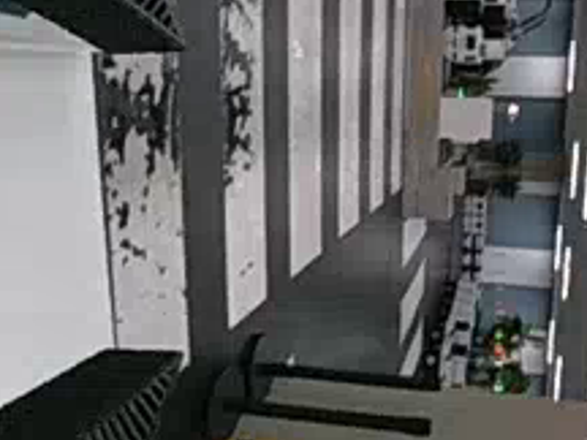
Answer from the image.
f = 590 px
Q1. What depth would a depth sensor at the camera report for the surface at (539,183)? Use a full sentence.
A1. Relative to the camera, the surface at (539,183) sits at a depth of 13.30 m.

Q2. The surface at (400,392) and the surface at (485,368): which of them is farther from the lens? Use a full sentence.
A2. Comparing the surface at (400,392) with the surface at (485,368), the object at greater depth is the surface at (485,368).

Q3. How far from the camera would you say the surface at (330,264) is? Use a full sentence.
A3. The distance between the lens and the surface at (330,264) is 4.01 m.

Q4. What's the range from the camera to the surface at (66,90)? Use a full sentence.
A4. The photo places the surface at (66,90) at a depth of 0.54 m.

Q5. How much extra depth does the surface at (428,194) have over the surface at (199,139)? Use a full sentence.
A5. Along the optical axis, the surface at (428,194) is offset behind the surface at (199,139) by 4.39 m.

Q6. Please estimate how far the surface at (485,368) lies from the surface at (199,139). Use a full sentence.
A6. A string stretched from the surface at (485,368) to the surface at (199,139) would measure 9.16 m.

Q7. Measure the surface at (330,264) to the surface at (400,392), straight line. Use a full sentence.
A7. A straight line from the surface at (330,264) to the surface at (400,392) would be 1.22 m long.

